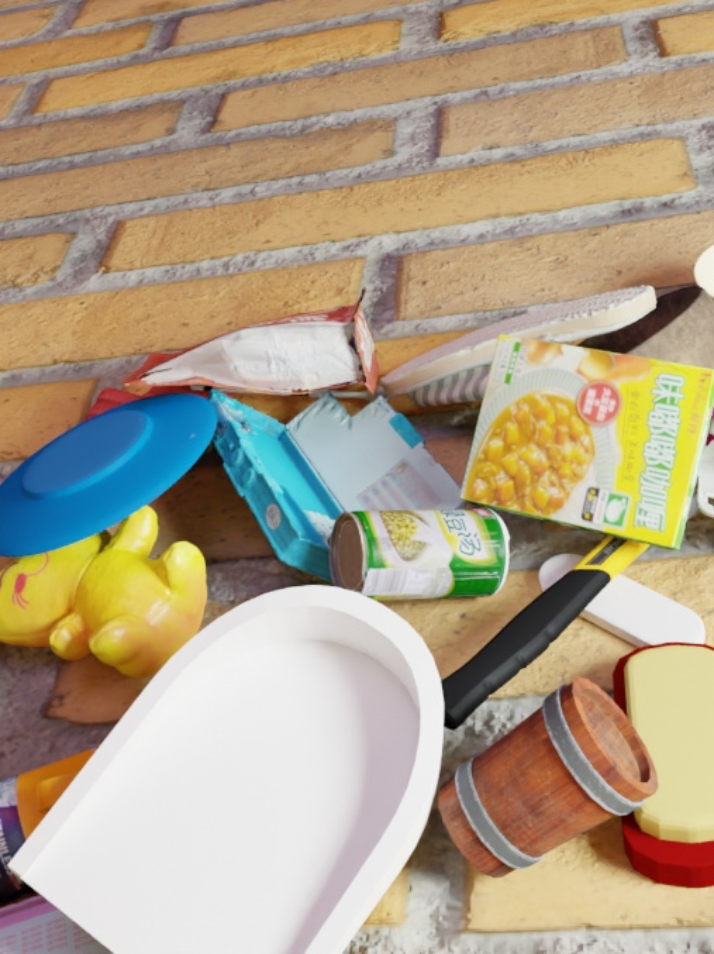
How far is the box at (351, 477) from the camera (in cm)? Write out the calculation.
Opposite edges: (232, 485), (459, 485)
Actual size across the view: about 18.9 cm
Size in the image = 459 - 232 = 227 px
Focal length: about 1290 px
Depth = focal length * actual size / size in the image = 1290 * 18.9 / 227 = 107.4 cm
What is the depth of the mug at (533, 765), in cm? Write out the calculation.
Opposite edges: (462, 854), (631, 722)
Actual size across the view: about 13.2 cm
Size in the image = sqrt((631 - 462)^2 + (854 - 722)^2) = 214 px
Depth = focal length * actual size / size in the image = 1290 * 13.2 / 214 = 79.6 cm
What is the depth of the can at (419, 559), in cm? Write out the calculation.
Opposite edges: (328, 557), (509, 551)
Actual size across the view: about 13.4 cm
Size in the image = sqrt((509 - 328)^2 + (557 - 551)^2) = 181 px
Depth = focal length * actual size / size in the image = 1290 * 13.4 / 181 = 95.5 cm
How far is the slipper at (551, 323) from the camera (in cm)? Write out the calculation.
Opposite edges: (388, 397), (645, 286)
Actual size across the view: about 24.1 cm
Size in the image = sqrt((645 - 388)^2 + (397 - 286)^2) = 280 px
Depth = focal length * actual size / size in the image = 1290 * 24.1 / 280 = 111.0 cm
